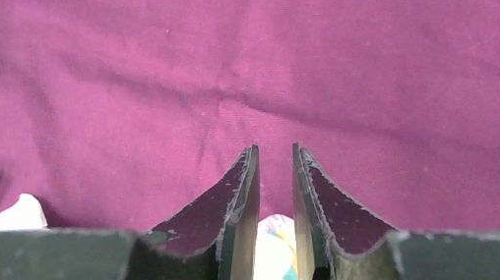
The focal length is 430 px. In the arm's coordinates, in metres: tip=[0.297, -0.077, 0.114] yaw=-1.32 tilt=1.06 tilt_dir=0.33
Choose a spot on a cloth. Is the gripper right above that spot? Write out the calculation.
Cloth: at (430, 23)
Where the gripper would land: (303, 166)
Error right in the image ~ 0.076 m
Error up in the image ~ 0.084 m
Image right, in the arm's axes = (cos(yaw), sin(yaw)) = (cos(-1.32), sin(-1.32)) = (0.248, -0.969)
Image up, in the arm's axes = (-sin(yaw), cos(yaw)) = (0.969, 0.248)
Move = error right * image right + error up * image up = 0.076 * (0.248, -0.969) + 0.084 * (0.969, 0.248) = (0.100, -0.053) m
New position = tip + move = (0.297, -0.077) + (0.100, -0.053) = (0.397, -0.130) m
Length of the move = sqrt(0.100**2 + (-0.053)**2) = 0.113 m
Lined up (within 0.02 m)? 0.113 >= 0.02, so no
